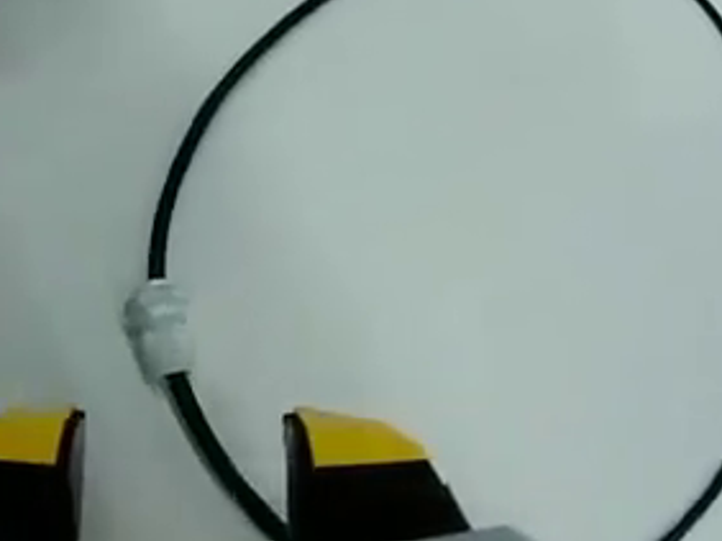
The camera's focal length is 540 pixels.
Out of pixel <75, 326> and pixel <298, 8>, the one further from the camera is pixel <298, 8>.
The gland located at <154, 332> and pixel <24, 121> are 14 centimetres apart.
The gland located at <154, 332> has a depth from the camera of 17 centimetres.
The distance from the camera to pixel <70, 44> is 23 centimetres.
